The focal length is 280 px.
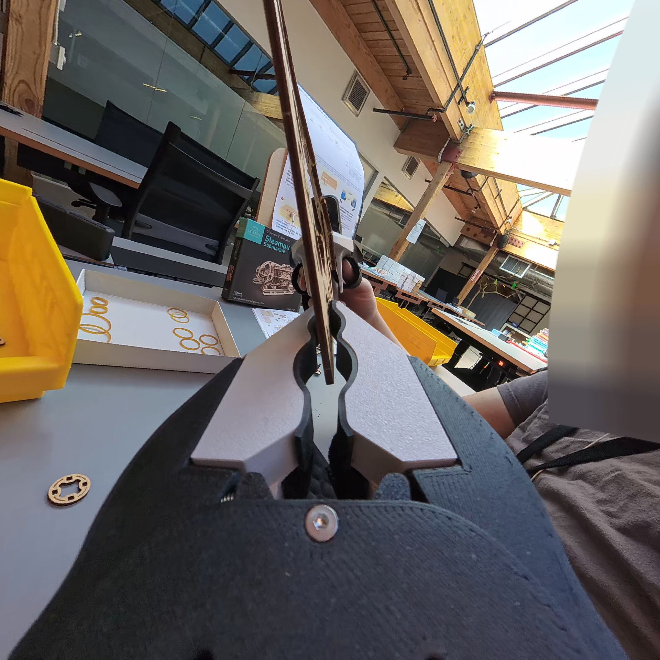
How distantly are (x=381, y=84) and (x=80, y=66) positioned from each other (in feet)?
13.314

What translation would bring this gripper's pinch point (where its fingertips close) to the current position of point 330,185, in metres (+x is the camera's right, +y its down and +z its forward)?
(0.003, -0.377, 0.599)

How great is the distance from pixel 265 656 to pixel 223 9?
4695 mm

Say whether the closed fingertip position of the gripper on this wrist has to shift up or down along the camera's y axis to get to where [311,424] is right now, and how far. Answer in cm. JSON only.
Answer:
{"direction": "down", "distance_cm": 4.3}

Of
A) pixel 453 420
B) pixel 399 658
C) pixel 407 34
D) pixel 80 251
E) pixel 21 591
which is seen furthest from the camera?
pixel 407 34

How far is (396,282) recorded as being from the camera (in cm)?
375.1

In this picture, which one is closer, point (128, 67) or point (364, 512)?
point (364, 512)

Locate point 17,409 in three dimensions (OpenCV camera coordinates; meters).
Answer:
(-0.252, 0.065, 0.224)

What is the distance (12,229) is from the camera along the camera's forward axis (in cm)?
35.1

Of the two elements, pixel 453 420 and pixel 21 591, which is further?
pixel 21 591

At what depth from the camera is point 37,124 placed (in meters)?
1.426

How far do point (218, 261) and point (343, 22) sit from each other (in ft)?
14.446

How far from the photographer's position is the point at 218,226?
1.453 metres

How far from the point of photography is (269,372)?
8.9cm

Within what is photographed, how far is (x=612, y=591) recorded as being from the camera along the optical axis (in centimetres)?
19.3

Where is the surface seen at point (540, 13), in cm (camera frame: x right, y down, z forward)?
(266.8, -402.1, 351.5)

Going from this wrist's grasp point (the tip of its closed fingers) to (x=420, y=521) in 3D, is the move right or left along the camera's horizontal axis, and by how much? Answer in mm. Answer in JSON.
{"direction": "right", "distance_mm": 17}

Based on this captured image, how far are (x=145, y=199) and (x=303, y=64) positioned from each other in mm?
3993

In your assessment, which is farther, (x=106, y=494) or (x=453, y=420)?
(x=106, y=494)

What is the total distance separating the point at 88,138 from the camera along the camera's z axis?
9.395 ft

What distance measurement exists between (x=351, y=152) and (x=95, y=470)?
0.930 m

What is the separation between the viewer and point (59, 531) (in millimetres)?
175

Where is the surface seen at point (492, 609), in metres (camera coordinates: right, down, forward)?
(0.024, 0.041, 0.041)

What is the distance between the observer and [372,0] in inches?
128.21

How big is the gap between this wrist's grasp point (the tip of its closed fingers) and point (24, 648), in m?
0.135

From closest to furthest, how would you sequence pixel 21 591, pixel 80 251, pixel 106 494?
pixel 21 591
pixel 106 494
pixel 80 251

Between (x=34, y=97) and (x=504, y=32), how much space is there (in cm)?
533.0
